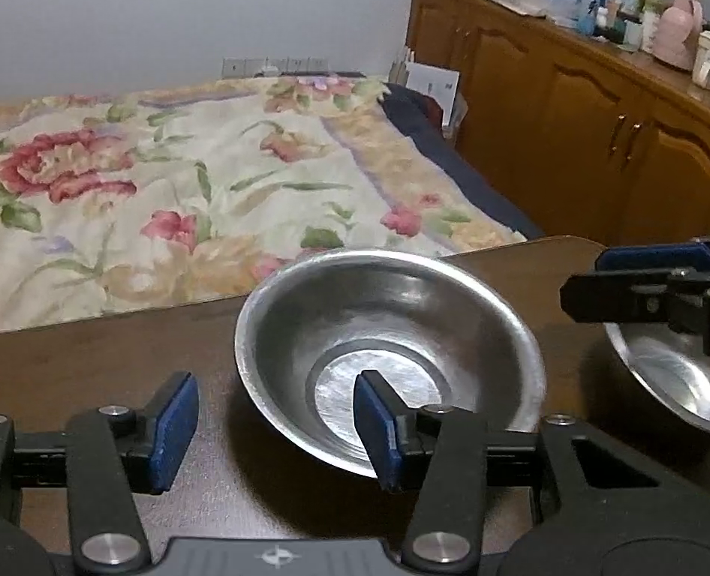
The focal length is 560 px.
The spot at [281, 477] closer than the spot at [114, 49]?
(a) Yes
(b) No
a
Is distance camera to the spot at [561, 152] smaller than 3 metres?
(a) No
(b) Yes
b
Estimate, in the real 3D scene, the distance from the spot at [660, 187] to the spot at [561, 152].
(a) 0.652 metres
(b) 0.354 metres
b
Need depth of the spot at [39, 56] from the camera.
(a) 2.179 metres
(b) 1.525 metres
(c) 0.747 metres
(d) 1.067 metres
b
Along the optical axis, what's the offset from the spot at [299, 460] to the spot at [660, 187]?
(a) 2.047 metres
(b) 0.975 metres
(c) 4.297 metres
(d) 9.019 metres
b
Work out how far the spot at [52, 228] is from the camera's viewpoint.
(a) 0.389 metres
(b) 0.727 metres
b
